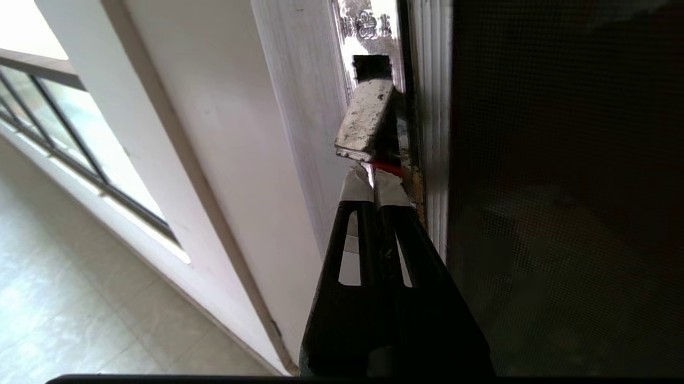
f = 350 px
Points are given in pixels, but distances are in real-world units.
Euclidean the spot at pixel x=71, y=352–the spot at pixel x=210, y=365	2.7 ft.
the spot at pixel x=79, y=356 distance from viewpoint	5.8 ft.
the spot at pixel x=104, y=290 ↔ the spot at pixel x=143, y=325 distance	1.5 ft.
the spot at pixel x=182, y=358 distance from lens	5.4 ft.
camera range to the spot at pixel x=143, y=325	6.0 ft.
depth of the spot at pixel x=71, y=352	5.8 ft.
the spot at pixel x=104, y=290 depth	6.7 ft.
